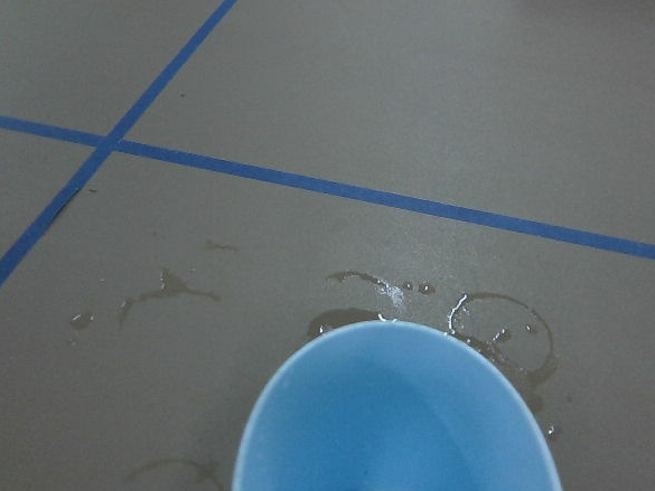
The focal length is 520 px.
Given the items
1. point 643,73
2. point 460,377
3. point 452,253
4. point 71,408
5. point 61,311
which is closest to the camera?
point 460,377

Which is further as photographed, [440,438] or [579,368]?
[579,368]

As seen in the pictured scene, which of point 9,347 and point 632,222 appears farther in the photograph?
point 632,222

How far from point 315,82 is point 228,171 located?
0.101 m

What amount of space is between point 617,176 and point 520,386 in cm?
16.0

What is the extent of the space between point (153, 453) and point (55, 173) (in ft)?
0.570

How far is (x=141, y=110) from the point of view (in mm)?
328

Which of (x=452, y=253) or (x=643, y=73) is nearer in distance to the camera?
(x=452, y=253)

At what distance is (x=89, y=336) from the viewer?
230 mm

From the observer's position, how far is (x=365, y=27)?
39.9 centimetres

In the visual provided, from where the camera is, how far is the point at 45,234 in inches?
10.43

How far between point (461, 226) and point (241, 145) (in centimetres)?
13.8

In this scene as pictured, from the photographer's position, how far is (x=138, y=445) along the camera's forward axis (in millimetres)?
202

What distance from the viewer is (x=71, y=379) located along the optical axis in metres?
0.218

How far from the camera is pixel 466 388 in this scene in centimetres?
16.4

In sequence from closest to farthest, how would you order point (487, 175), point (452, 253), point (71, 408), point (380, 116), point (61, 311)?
point (71, 408)
point (61, 311)
point (452, 253)
point (487, 175)
point (380, 116)

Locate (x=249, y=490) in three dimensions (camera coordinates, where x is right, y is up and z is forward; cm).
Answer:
(-2.2, -7.0, 14.9)

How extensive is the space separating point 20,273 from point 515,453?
230 millimetres

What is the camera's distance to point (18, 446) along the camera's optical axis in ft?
0.658

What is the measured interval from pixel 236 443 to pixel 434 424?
0.080 metres

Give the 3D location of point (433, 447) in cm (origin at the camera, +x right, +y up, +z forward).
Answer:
(3.6, -6.8, 17.4)

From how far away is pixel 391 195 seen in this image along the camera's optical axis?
28.8cm

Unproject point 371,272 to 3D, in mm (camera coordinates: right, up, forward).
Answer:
(22, -13, 255)
